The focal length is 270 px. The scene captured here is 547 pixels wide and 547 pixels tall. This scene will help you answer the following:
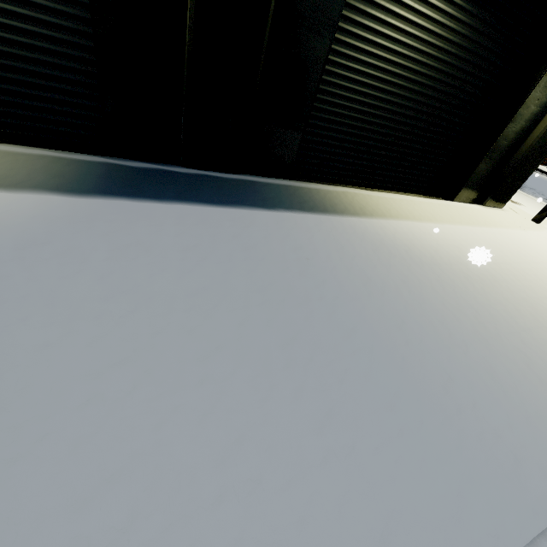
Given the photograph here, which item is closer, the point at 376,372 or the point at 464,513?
the point at 464,513

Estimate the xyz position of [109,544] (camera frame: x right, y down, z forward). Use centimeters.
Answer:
(-70, 117, 118)

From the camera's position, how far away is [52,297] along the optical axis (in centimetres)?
201

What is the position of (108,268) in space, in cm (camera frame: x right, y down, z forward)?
(-141, -4, 234)

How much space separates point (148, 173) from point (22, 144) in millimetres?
1794

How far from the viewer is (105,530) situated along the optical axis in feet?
3.95

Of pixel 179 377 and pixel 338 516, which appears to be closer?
pixel 338 516

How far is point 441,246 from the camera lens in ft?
15.2

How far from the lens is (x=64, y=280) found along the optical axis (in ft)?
6.98

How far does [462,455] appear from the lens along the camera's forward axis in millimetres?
1905

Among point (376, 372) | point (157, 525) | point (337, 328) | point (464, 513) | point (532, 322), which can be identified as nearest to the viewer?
point (157, 525)

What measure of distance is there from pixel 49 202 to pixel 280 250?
2.48 meters

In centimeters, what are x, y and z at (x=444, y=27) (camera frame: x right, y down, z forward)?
(296, -424, 472)

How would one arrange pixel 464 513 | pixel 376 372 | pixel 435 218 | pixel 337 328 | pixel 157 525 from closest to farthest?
pixel 157 525, pixel 464 513, pixel 376 372, pixel 337 328, pixel 435 218

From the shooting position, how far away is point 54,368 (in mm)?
1641

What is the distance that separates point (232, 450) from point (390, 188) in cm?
683

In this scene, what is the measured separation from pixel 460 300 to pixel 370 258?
47.7 inches

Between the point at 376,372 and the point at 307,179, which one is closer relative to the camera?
the point at 376,372

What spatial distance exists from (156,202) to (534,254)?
719 cm

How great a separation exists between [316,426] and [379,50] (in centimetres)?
575

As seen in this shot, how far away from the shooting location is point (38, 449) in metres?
1.36

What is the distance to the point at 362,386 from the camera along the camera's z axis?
212 centimetres

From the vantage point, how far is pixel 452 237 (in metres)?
5.13
